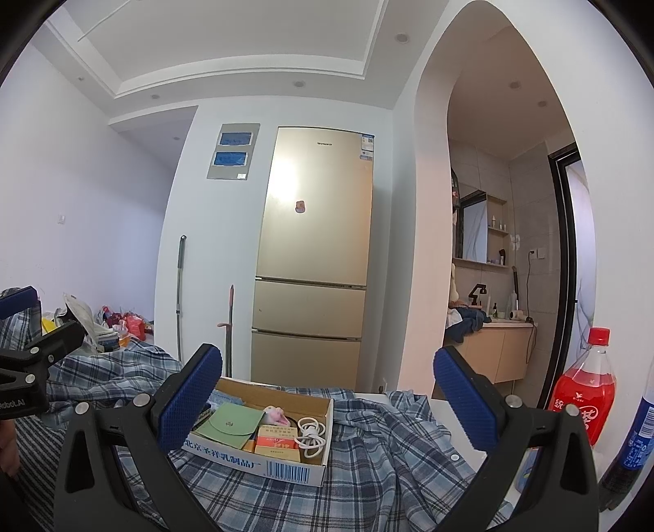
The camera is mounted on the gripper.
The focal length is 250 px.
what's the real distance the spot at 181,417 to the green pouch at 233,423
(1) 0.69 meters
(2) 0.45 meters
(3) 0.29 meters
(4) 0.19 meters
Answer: 3
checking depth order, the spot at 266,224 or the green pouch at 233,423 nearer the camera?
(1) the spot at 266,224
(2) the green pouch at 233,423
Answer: 2
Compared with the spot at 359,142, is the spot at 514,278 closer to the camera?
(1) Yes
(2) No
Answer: 2
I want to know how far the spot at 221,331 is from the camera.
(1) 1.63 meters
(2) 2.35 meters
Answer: 1
